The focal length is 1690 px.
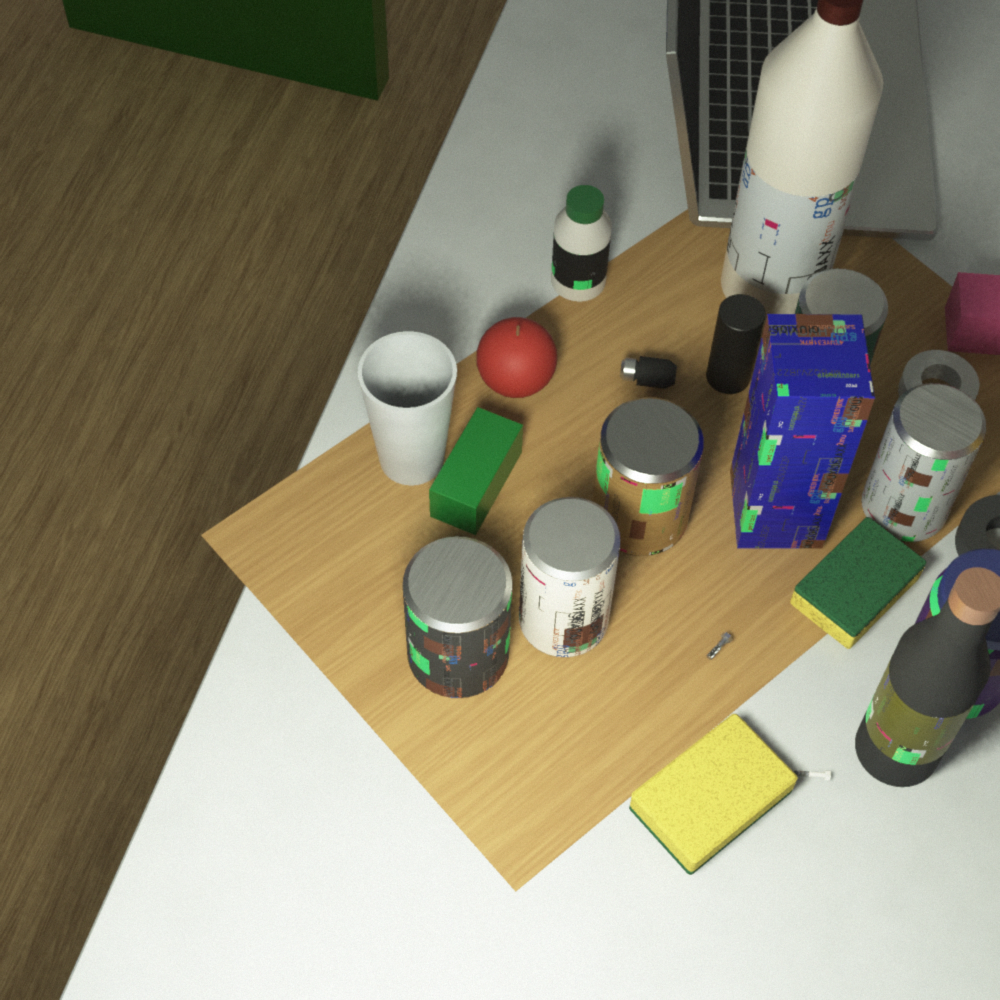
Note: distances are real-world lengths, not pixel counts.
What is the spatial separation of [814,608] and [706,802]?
0.586 ft

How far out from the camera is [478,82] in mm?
1539

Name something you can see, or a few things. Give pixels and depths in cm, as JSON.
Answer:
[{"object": "plug", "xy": [649, 371], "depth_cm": 134.2}, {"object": "can", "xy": [457, 616], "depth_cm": 112.2}]

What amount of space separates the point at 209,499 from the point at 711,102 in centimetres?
105.7

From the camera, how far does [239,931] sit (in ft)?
3.67

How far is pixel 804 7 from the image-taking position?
62.22 inches

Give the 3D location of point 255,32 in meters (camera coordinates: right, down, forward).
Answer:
(-0.387, -0.740, 2.672)

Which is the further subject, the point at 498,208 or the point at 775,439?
the point at 498,208

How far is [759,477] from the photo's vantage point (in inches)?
47.10

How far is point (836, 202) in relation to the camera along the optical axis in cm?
127.9

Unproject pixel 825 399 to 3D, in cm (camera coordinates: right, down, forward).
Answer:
(21.5, -6.6, 111.6)

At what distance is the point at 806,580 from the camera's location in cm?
123.8

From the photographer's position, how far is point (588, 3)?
62.86 inches

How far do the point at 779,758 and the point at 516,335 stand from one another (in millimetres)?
384

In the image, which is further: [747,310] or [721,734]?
[747,310]

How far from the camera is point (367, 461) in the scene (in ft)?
4.32

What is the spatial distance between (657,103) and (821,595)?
0.53 m

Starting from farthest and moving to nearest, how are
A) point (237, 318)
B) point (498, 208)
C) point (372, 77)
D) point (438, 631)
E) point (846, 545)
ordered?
point (372, 77)
point (237, 318)
point (498, 208)
point (846, 545)
point (438, 631)
